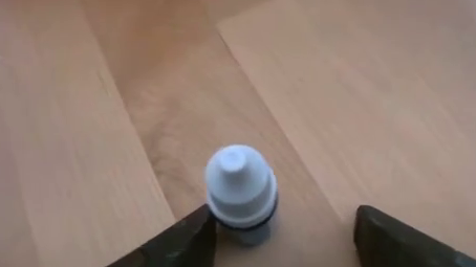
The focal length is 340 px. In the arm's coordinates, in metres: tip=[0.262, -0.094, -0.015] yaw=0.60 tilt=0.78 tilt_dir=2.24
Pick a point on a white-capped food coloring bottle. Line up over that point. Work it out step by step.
White-capped food coloring bottle: pixel (239, 192)
Where the gripper would land: (288, 226)
Error right in the picture ≈ -0.012 m
Error up in the picture ≈ 0.001 m
Picture right, in the arm's axes = (cos(yaw), sin(yaw)) = (cos(0.60), sin(0.60)) = (0.825, 0.565)
Picture up, in the arm's axes = (-sin(yaw), cos(yaw)) = (-0.565, 0.825)
Move = error right * picture right + error up * picture up = -0.012 * (0.825, 0.565) + 0.001 * (-0.565, 0.825) = (-0.010, -0.006) m
Target = tip + move = (0.262, -0.094) + (-0.010, -0.006) = (0.252, -0.100) m
Length of the move = sqrt((-0.010)^2 + (-0.006)^2) = 0.012 m
Lined up already (within 0.02 m)? 0.012 < 0.02, so yes
